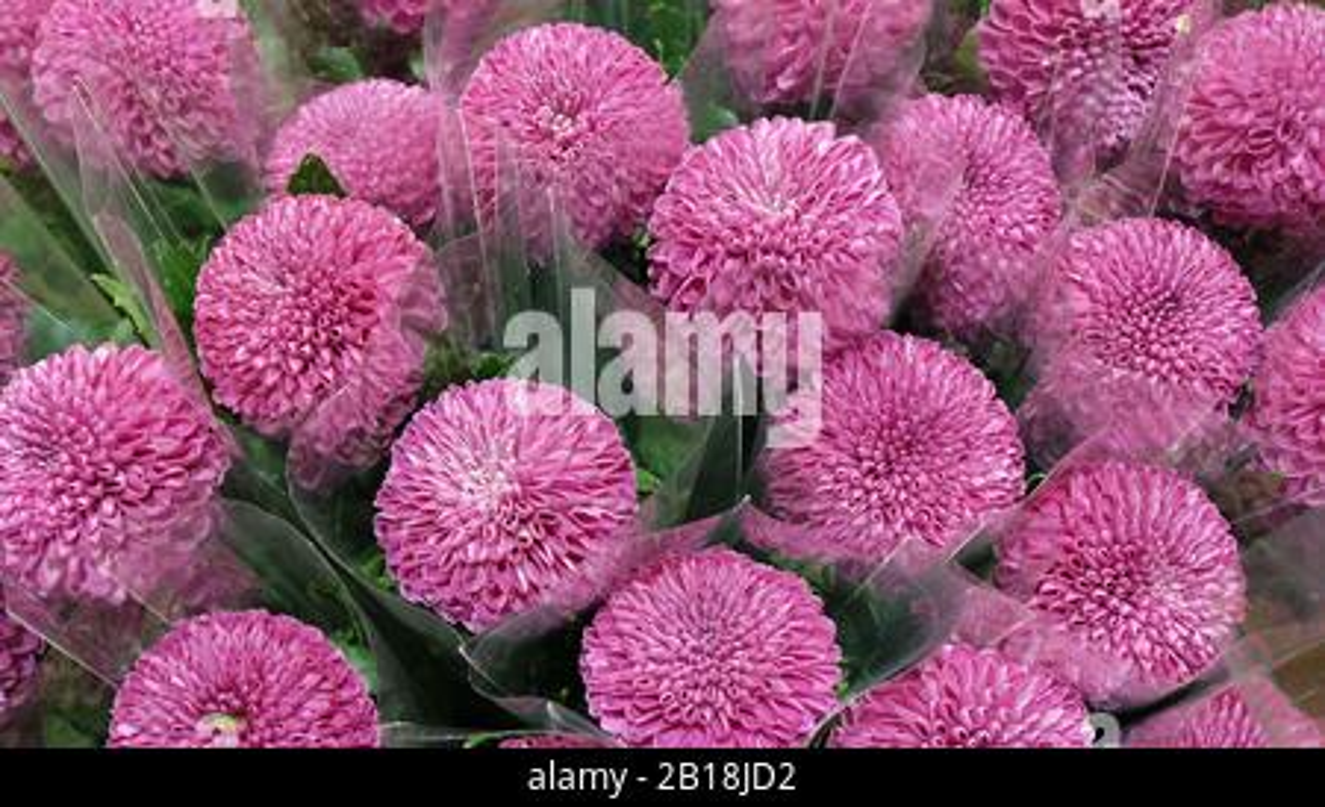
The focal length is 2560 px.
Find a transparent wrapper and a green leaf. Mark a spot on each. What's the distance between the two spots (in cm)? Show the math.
Transparent wrapper: pixel (849, 602), depth ≈ 96.7 cm
Green leaf: pixel (181, 275), depth ≈ 98.4 cm
Difference across the image ≈ 28.4 cm
Depth difference = 98.4 - 96.7 = 1.7 cm
Straight-line distance = √(difference across the image² + depth difference²) = √(28.4² + 1.7²) = 28.5 cm
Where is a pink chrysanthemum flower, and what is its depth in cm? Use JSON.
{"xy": [319, 325], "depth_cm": 93.7}
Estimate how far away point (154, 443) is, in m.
0.933
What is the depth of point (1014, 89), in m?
1.057
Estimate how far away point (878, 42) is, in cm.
101.6
